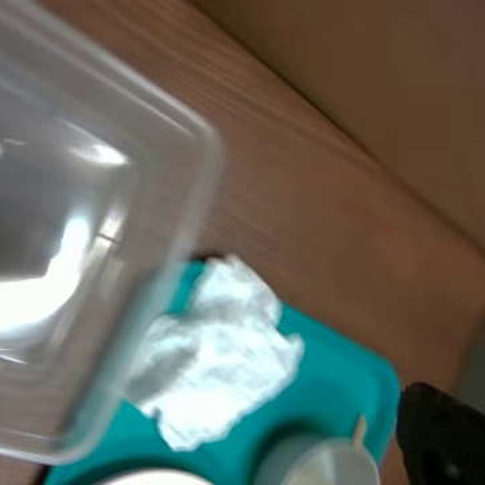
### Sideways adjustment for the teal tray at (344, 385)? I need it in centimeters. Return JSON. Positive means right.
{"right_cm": 14.4}

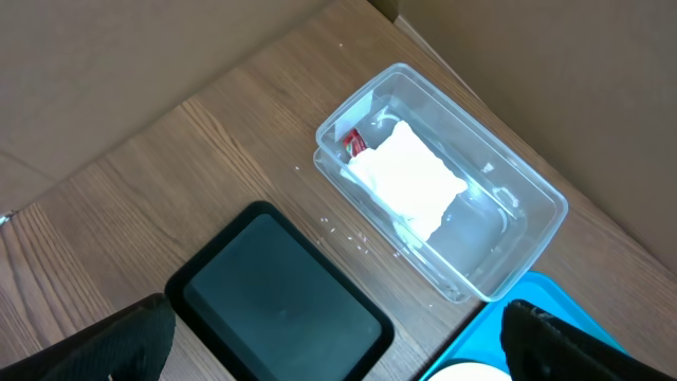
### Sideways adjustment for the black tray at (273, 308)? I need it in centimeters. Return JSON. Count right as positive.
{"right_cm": -9.4}

